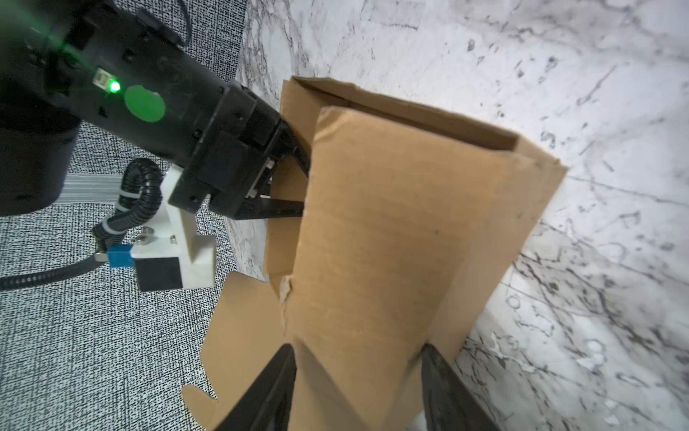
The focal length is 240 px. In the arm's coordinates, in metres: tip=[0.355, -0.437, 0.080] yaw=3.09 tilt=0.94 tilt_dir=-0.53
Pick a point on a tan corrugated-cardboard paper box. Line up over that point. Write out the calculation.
Tan corrugated-cardboard paper box: at (386, 276)
Spot straight below the gripper: (442, 307)
Offset right in the picture ≈ 0.018 m, ignoring height (the point only appears left of the landing spot because of the viewpoint)
Offset up in the picture ≈ 0.035 m
Picture right, in the arm's axes = (cos(yaw), sin(yaw)) = (cos(3.09), sin(3.09)) = (-0.999, 0.052)
Picture up, in the arm's axes = (-sin(yaw), cos(yaw)) = (-0.052, -0.999)
Move = offset right × picture right + offset up × picture up = 0.018 × (-0.999, 0.052) + 0.035 × (-0.052, -0.999) = (-0.020, -0.034) m
New position = tip + move = (0.355, -0.437) + (-0.020, -0.034) = (0.335, -0.471) m
Length of the move = √((-0.020)² + (-0.034)²) = 0.039 m
Lined up before the move (within 0.02 m)? 0.039 ≥ 0.02, so no
